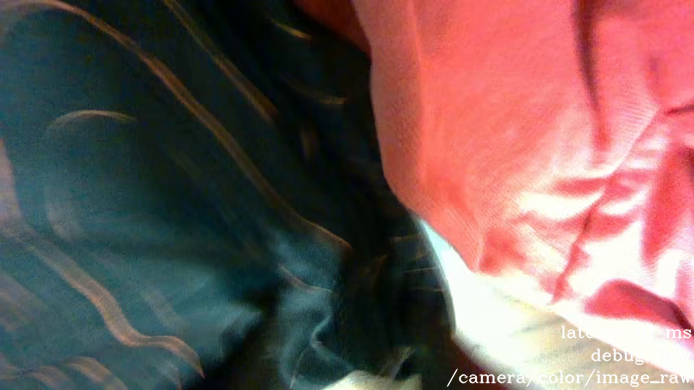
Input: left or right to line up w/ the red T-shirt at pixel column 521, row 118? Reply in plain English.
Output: The lateral correction needed for the red T-shirt at pixel column 521, row 118 is to the right.
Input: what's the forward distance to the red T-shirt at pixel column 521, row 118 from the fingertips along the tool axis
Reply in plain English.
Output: The forward distance from the fingertips along the gripper's axis to the red T-shirt at pixel column 521, row 118 is 0.007 m.
